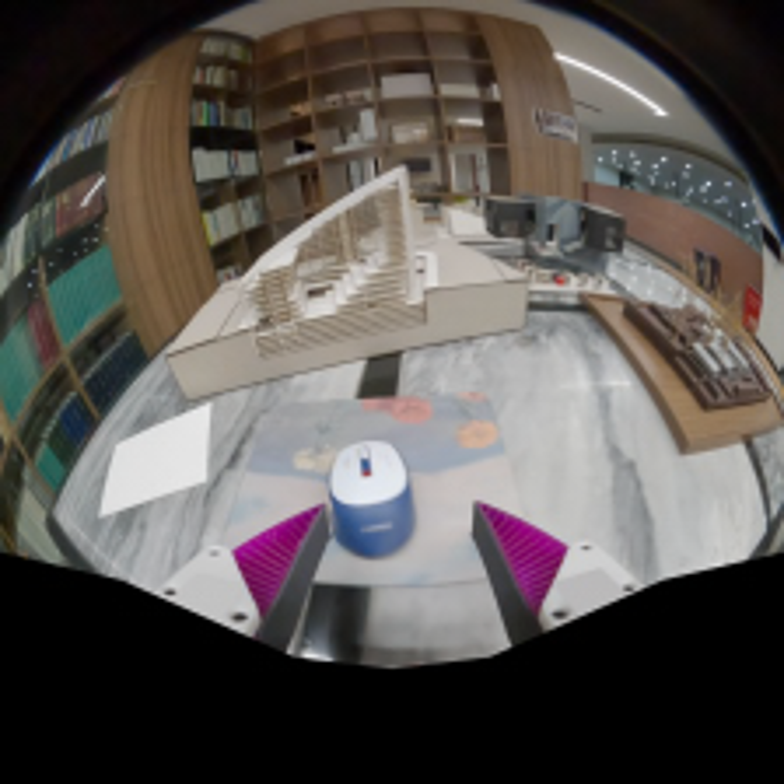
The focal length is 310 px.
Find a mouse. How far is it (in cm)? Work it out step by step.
Pixel: (372, 498)
Opposite edges: (330, 498), (411, 498)
Apparent size = 411 - 330 = 81 px
Physical size ≈ 5.8 cm
Depth = focal length × physical size / apparent size = 310 × 5.8 / 81 = 22.2 cm
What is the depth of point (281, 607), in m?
0.077
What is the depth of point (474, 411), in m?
0.322
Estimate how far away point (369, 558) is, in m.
0.206
